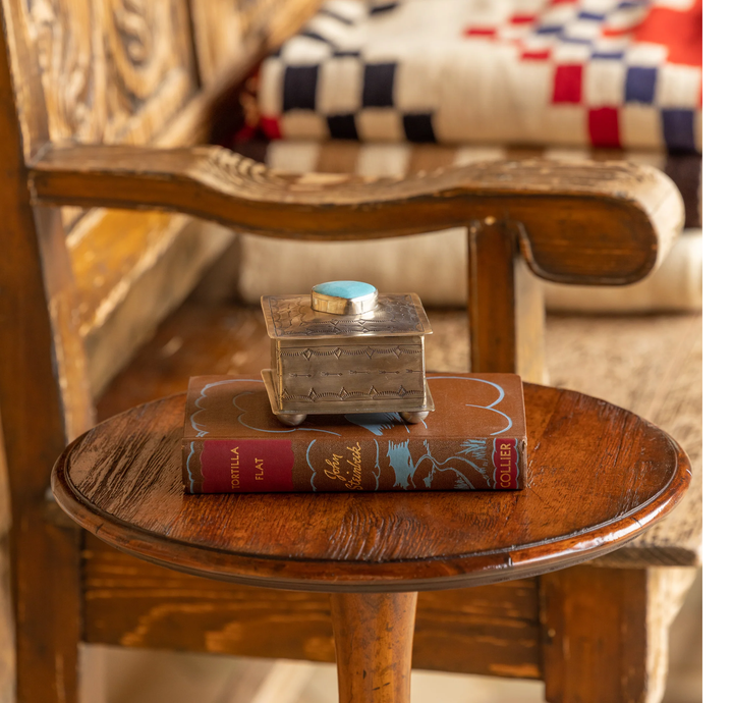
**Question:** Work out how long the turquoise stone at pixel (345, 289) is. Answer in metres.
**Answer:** Approx. 0.035 m

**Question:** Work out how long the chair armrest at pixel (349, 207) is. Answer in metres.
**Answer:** Approx. 0.478 m

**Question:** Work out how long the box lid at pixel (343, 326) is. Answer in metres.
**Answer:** Approx. 0.089 m

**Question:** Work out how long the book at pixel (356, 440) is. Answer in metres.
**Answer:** Approx. 0.186 m

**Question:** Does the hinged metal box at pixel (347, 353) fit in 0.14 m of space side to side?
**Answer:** Yes

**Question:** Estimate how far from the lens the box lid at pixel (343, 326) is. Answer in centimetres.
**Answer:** Approx. 88.8 cm

